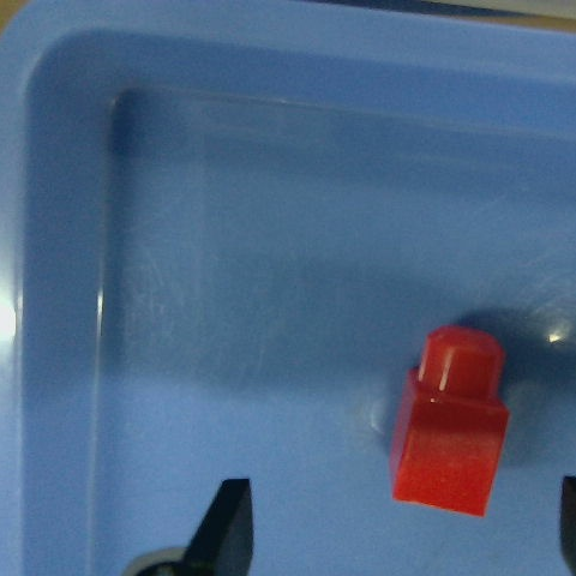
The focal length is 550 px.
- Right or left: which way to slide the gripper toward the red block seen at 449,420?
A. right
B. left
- A.
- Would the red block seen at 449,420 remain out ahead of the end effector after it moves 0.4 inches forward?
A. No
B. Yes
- B.
